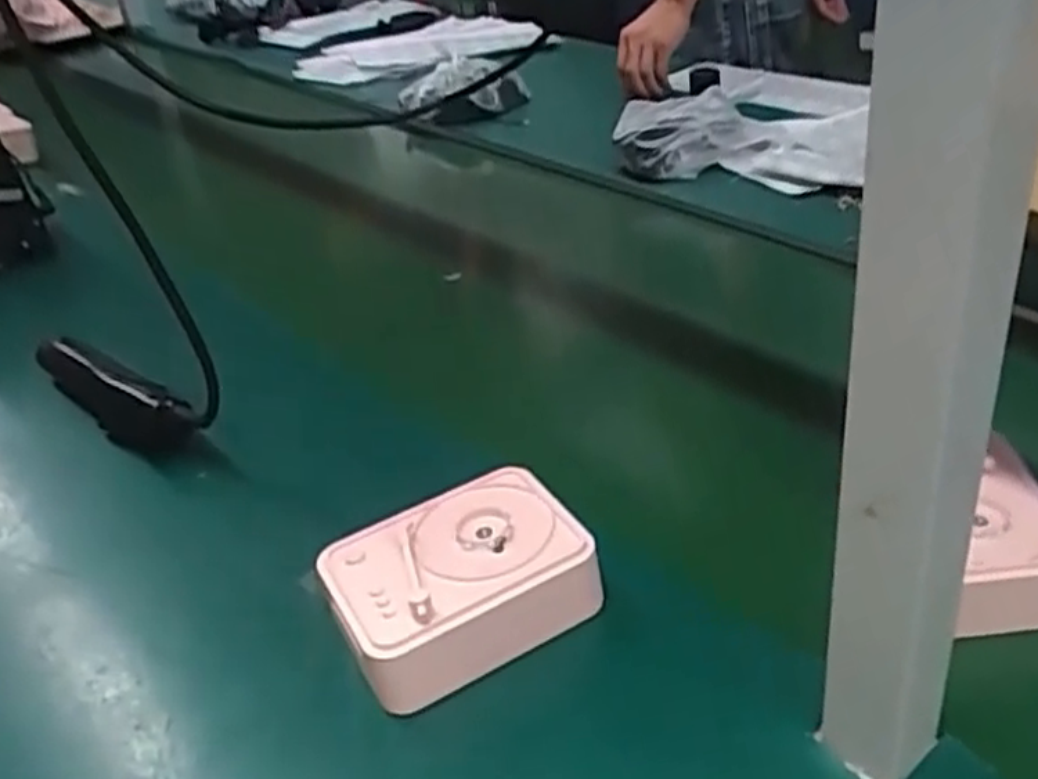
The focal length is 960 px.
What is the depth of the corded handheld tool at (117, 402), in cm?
69.8
